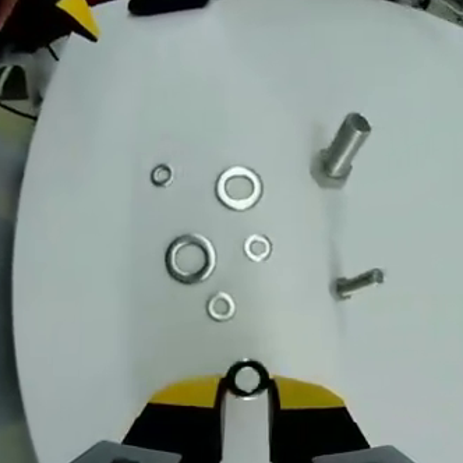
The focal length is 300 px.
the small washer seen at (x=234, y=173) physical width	3cm
